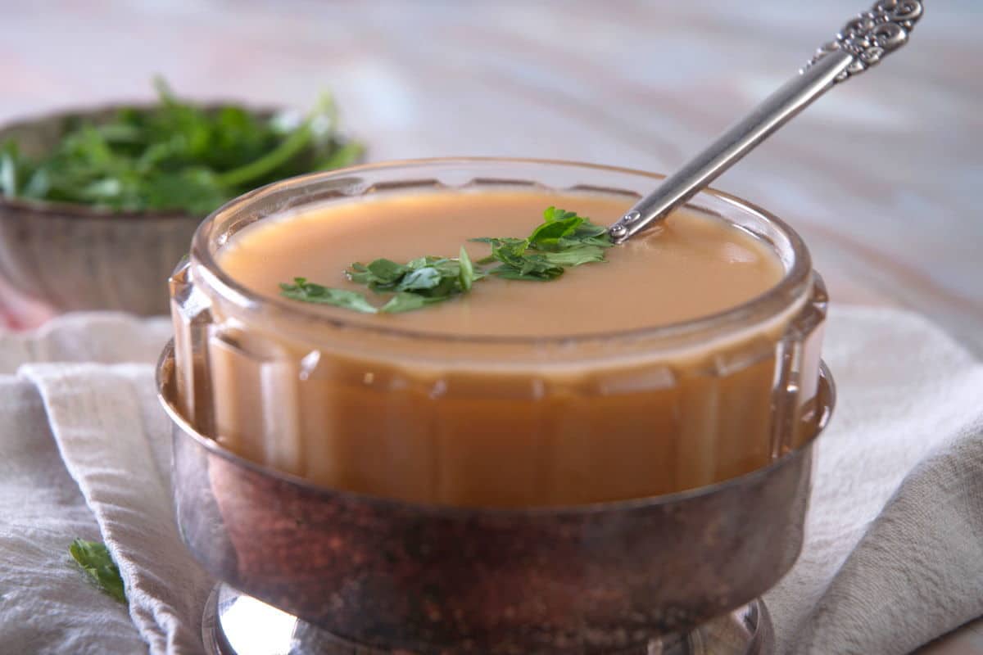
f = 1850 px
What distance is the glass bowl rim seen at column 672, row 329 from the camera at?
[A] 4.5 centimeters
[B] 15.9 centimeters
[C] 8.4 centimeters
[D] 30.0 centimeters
D
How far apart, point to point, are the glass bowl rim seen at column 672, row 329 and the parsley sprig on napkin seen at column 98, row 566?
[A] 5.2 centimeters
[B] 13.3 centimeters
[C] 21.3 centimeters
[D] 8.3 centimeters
B
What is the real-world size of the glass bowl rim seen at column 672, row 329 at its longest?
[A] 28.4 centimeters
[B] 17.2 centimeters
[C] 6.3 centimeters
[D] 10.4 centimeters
D
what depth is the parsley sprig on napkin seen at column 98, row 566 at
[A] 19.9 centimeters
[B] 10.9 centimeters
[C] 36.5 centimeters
C
